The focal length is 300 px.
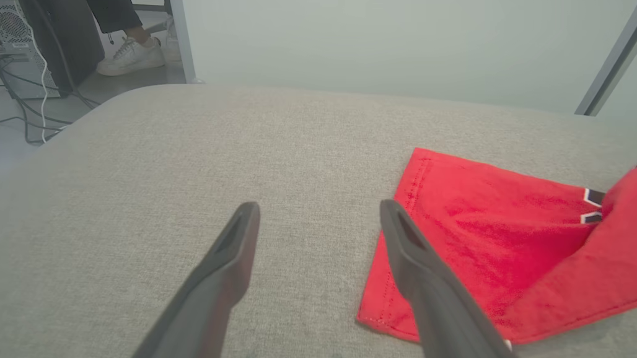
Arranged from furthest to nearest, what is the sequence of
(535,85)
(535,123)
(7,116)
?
(7,116)
(535,85)
(535,123)

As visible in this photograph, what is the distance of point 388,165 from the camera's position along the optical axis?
0.941 feet

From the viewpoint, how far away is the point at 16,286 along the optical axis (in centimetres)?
18.6

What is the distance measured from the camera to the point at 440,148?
315 millimetres

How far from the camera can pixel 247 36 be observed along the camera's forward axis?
0.707 metres

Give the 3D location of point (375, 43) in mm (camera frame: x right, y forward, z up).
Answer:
(127, 690, 306)

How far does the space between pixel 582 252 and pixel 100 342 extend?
0.277 metres

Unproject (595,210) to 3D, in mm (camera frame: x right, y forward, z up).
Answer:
(212, 221, -24)

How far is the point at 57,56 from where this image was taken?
1135 millimetres

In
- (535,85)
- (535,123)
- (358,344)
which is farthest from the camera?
(535,85)

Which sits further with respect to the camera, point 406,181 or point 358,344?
point 406,181

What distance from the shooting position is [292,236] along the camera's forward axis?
21.7cm

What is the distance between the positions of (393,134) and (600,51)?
67.4cm

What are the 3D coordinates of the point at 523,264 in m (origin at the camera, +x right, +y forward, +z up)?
(0.139, 0.198, -0.058)

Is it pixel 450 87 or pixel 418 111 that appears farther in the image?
pixel 450 87

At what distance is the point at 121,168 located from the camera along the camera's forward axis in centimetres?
27.6

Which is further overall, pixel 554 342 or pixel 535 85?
pixel 535 85

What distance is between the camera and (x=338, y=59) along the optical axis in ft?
2.363

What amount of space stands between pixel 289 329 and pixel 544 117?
1.473 feet

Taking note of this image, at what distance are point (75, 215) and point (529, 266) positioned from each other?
1.089ft

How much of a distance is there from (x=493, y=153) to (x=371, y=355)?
24.7 centimetres

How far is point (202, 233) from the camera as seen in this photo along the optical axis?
218 mm

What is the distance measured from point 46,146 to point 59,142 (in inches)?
0.52
